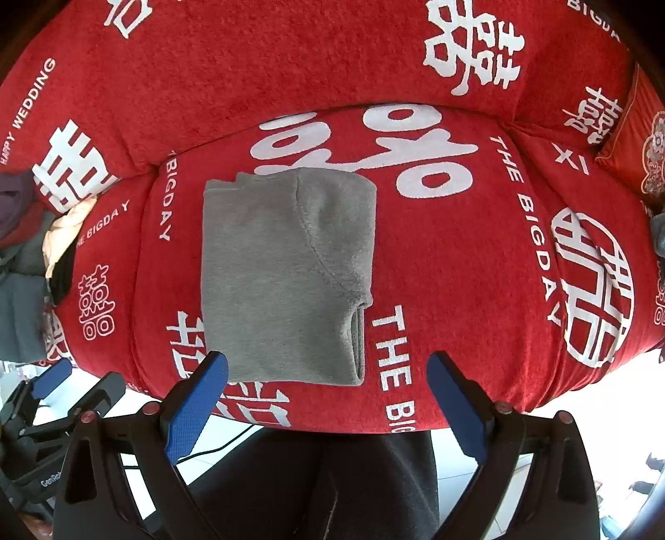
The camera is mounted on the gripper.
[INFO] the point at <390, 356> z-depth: 12.3 inches.
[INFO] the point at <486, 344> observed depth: 11.4 inches.
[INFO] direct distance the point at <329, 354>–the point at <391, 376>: 3.8 inches.
